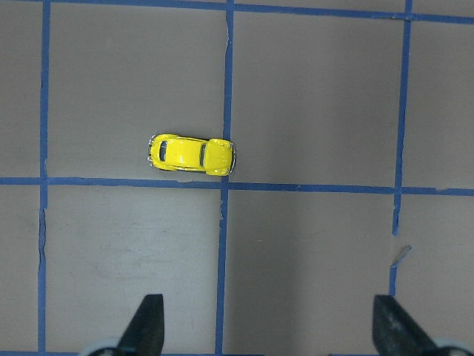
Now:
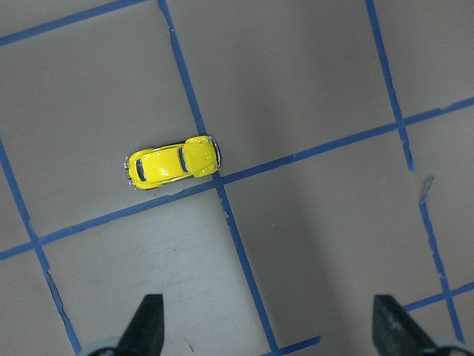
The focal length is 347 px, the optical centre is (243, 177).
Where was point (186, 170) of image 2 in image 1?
[202, 165]
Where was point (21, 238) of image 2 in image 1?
[32, 172]
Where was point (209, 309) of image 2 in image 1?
[175, 296]
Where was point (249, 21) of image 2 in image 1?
[300, 59]
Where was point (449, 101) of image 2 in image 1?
[445, 187]
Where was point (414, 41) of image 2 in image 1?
[432, 125]
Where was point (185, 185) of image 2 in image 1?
[195, 177]
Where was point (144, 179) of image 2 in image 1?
[163, 160]
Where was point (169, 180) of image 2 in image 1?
[184, 168]
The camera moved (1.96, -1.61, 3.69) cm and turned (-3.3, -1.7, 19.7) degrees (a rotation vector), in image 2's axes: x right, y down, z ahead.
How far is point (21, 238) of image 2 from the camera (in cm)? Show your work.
Match in image 1: (32, 172)
Lens distortion: small
With the camera's turn undone = (32, 172) rotated by (3.3, 1.7, -19.7) degrees = (53, 221)
Shift in x = 53 − 21 = 32 px
Pixels from centre = 53 − 243 = -190 px
Depth = (focal length × move right − pixels from centre × move ahead) ÷ shift = (347 × 1.96 − (-190) × 3.69) ÷ 32 = (680.12 − (-701.1)) ÷ 32 = 1381.22 ÷ 32 = 43.2 cm
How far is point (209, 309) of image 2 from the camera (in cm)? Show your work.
Match in image 1: (175, 296)
Lens distortion: small
With the camera's turn undone = (175, 296) rotated by (3.3, 1.7, -19.7) degrees = (226, 288)
Shift in y = 288 − 309 = -21 px
Pixels from centre = 288 − 177 = 111 px
Depth = (focal length × move down − pixels from centre × move ahead) ÷ shift = (347 × (-1.61) − 111 × 3.69) ÷ (-21) = (-558.67 − 409.59) ÷ (-21) = -968.26 ÷ (-21) = 46.1 cm
